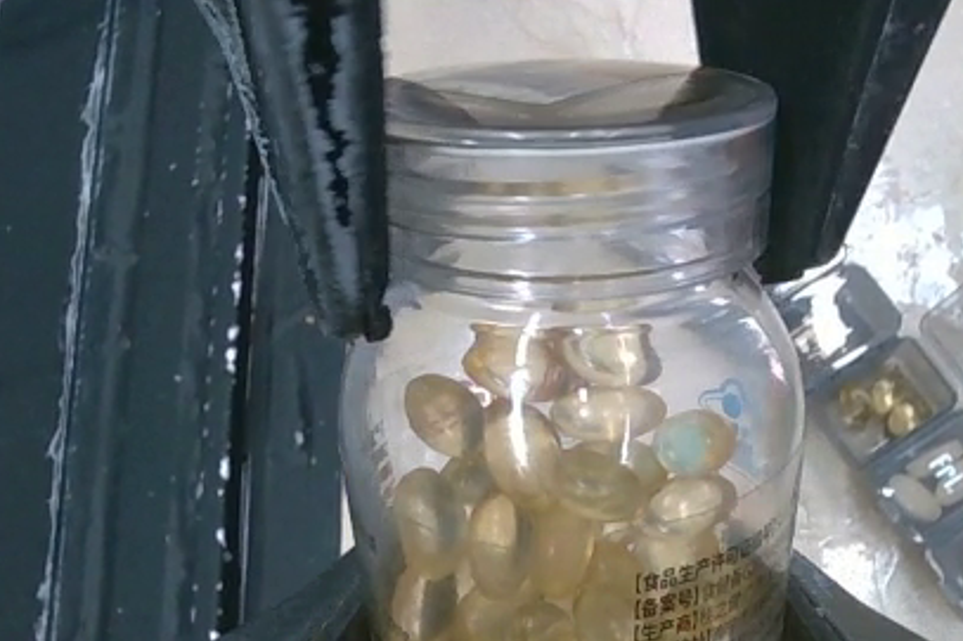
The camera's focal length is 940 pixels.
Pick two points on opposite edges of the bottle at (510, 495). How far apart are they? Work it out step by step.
Physical span ≈ 4.7 cm
Opposite edges: (348, 495), (796, 495)
Apparent span = 796 - 348 = 448 px
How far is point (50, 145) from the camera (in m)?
0.357
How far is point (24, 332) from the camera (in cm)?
34.0
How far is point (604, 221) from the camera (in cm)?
7.5
